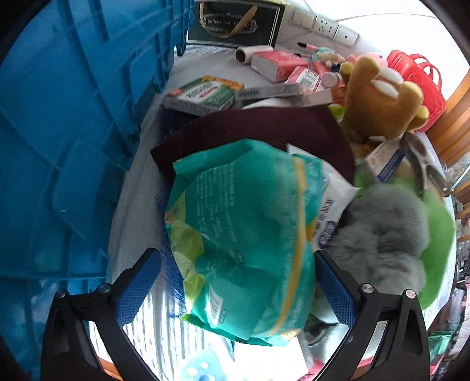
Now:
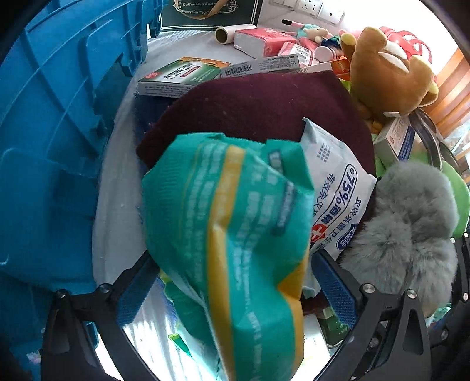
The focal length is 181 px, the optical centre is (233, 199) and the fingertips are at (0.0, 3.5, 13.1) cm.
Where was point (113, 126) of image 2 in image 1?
[140, 130]
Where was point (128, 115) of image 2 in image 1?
[154, 123]
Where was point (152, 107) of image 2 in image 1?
[175, 119]
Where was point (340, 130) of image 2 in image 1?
[326, 154]
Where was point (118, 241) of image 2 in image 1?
[134, 224]
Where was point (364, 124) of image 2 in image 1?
[349, 148]
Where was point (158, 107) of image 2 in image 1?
[180, 119]
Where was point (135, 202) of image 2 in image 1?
[154, 193]
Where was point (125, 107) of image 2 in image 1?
[151, 115]
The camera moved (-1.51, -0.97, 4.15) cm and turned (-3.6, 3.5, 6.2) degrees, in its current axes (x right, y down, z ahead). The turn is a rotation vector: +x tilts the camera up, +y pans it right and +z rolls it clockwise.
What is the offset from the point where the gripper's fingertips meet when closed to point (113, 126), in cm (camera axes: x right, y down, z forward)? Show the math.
In image 1: (140, 130)
Lens distortion: too large to triangulate
Depth by eye ~ 18.5 cm
Right of the camera ~ -15.8 cm
Down from the camera ~ -9.7 cm
Offset = (right, down, depth) - fingertips = (-15.8, -9.7, 18.5) - (0.0, 3.5, 13.1) = (-15.8, -13.2, 5.4) cm
Between the fingers? no
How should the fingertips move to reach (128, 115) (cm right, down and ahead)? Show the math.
In image 1: (154, 123)
Lens distortion: too large to triangulate
Depth by eye ~ 19.1 cm
Right of the camera ~ -14.0 cm
Down from the camera ~ -11.2 cm
Offset = (right, down, depth) - fingertips = (-14.0, -11.2, 19.1) - (0.0, 3.5, 13.1) = (-14.0, -14.7, 6.0) cm
Between the fingers? no
